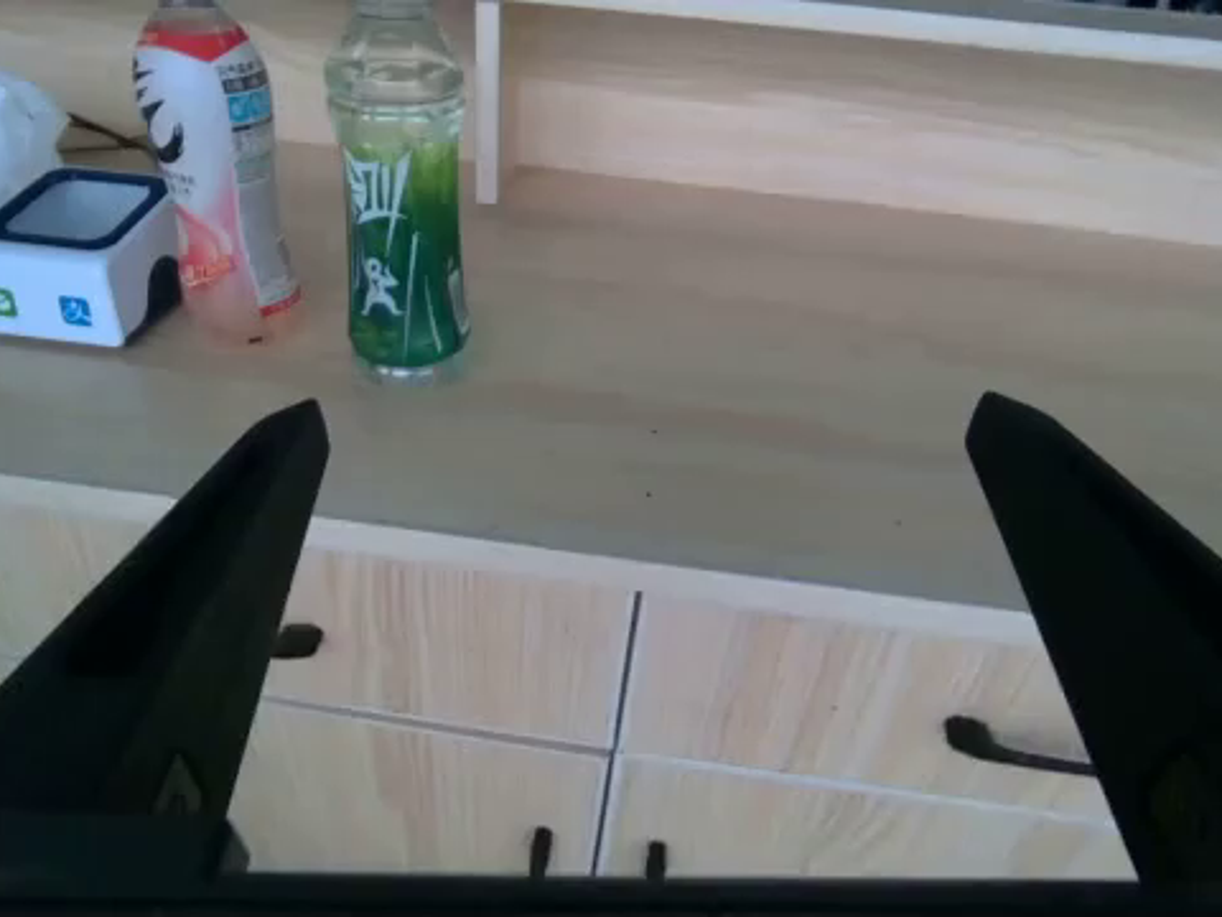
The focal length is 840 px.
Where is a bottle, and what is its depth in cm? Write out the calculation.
Pixel: (197, 64)
Edge pixels: (168, 180), (272, 157)
Size in pixels = √((272 - 168)² + (180 - 157)²) = 107 px
Real size ≈ 5.5 cm
Depth = focal length · real size / size in pixels = 840 · 5.5 / 107 = 43.2 cm
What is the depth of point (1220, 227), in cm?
73.1
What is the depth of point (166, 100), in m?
0.415
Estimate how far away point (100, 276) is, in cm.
46.9
